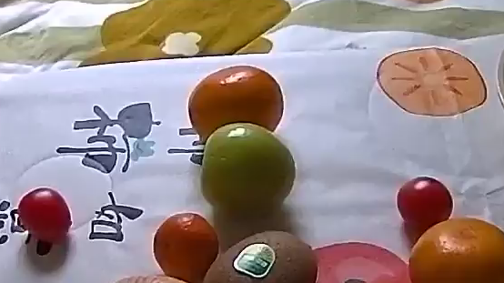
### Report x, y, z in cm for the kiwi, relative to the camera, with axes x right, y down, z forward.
(2.1, 5.5, 33.9)

